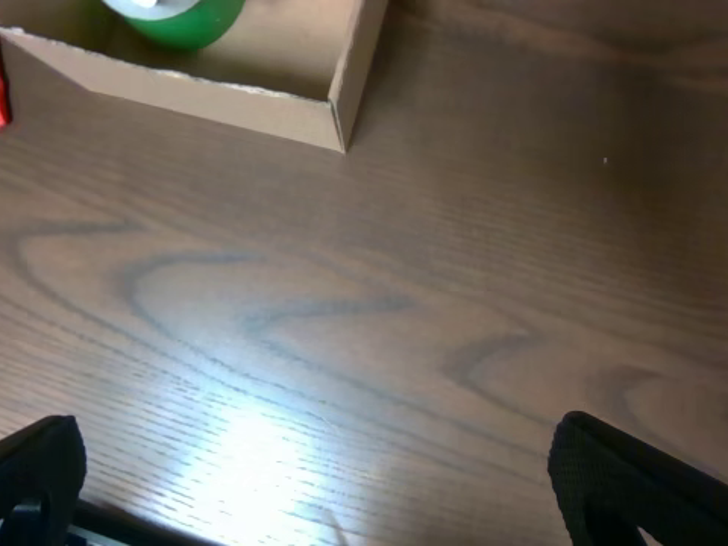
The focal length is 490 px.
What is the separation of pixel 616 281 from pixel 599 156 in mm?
80

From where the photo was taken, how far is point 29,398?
12.95 inches

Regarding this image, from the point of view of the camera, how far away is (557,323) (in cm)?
32.7

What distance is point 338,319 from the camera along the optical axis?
1.077 feet

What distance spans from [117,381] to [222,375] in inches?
2.99

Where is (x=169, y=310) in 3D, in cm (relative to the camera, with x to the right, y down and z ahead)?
(-13.5, 2.6, 32.9)

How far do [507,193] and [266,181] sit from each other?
0.158 m

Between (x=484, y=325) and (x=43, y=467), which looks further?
(x=484, y=325)

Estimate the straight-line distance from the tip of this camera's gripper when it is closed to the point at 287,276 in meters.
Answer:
0.240

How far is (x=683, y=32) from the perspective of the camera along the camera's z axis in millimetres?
327

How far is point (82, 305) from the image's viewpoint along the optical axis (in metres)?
0.329

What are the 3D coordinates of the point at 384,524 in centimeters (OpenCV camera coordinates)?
(1.3, 16.6, 32.7)

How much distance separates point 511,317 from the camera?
0.327m

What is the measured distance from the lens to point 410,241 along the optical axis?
32.8 centimetres

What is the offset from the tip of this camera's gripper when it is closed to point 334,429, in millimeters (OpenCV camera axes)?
(-10, 70, 233)

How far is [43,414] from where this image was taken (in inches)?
12.95

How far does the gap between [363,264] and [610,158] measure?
170 mm

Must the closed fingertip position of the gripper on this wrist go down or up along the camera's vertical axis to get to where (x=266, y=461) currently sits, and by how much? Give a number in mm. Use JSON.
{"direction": "down", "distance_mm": 93}

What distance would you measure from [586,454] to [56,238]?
14.03 inches

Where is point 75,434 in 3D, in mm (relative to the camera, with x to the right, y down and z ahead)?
(-56, 31, 89)

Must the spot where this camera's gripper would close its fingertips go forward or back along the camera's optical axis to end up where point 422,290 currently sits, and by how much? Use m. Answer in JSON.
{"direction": "forward", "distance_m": 0.234}

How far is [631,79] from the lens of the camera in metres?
0.327

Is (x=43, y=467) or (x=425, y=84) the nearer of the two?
(x=43, y=467)

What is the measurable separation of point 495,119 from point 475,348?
0.149 meters
